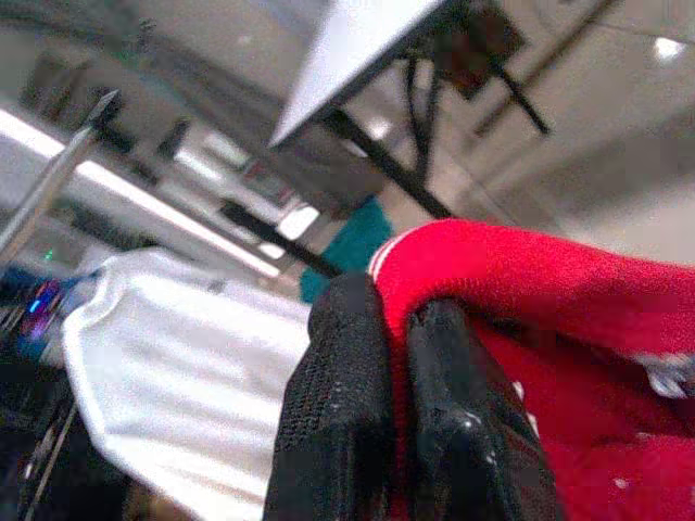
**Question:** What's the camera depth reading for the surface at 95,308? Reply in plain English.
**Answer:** Measured from the camera, the surface at 95,308 is 16.5 inches away.

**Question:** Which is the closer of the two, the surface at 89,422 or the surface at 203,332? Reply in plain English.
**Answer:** When the surface at 89,422 and the surface at 203,332 are compared by distance to the camera, the closer is the surface at 89,422.

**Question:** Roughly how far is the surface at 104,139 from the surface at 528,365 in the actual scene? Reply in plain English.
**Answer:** The Euclidean distance from the surface at 104,139 to the surface at 528,365 measures 19.4 inches.

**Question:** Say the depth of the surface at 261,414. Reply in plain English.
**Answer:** From the lens, the surface at 261,414 is about 17.2 inches away.

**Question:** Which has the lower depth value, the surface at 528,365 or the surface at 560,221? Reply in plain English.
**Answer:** Of the surface at 528,365 and the surface at 560,221, nearest the camera position is the surface at 528,365.

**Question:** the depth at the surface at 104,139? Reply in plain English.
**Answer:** The distance between the lens and the surface at 104,139 is 18.1 inches.

